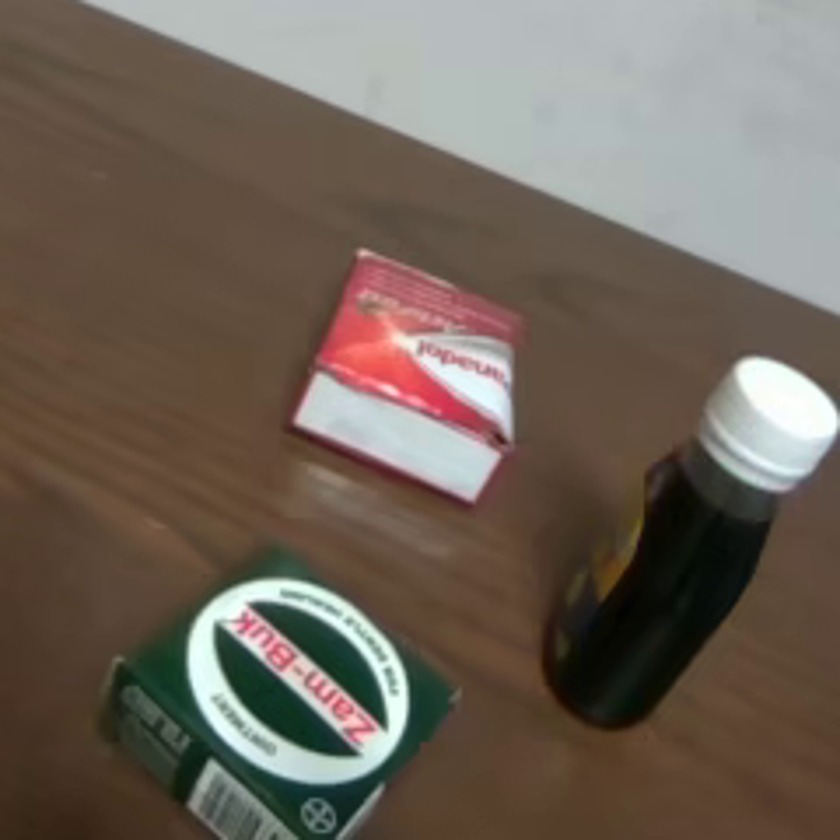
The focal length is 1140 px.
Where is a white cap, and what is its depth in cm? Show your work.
Position in the image: (771, 414)
Opposite edges: (719, 390), (816, 459)
Size in the image = √((816 − 719)² + (459 − 390)²) = 119 px
Real size ≈ 2.8 cm
Depth = focal length × real size ÷ size in the image = 1140 × 2.8 ÷ 119 = 26.8 cm
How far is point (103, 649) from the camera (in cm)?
28.9
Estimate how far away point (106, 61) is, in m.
0.571
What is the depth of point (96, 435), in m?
0.352
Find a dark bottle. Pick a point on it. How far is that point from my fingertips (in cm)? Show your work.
Where the fingertips would meet: pixel (307, 657), depth ≈ 9.5 cm
Dark bottle: pixel (645, 603), depth ≈ 30.1 cm
Ahead = object depth − fingertip depth = 30.1 − 9.5 = 20.6 cm
Right of the fingertips ≈ 8.8 cm
Down from the fingertips ≈ 5.9 cm
Straight-line distance = √(ahead² + right² + down²) = √(20.6² + 8.8² + 5.9²) = 23.2 cm
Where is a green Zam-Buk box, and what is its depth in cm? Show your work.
Position in the image: (274, 705)
Opposite edges: (182, 623), (375, 800)
Size in the image = √((375 − 182)² + (800 − 623)²) = 262 px
Real size ≈ 5.9 cm
Depth = focal length × real size ÷ size in the image = 1140 × 5.9 ÷ 262 = 25.7 cm
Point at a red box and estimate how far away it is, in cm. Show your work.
Position in the image: (404, 397)
Opposite edges: (327, 340), (512, 414)
Size in the image = √((512 − 327)² + (414 − 340)²) = 199 px
Real size ≈ 6.5 cm
Depth = focal length × real size ÷ size in the image = 1140 × 6.5 ÷ 199 = 37.2 cm
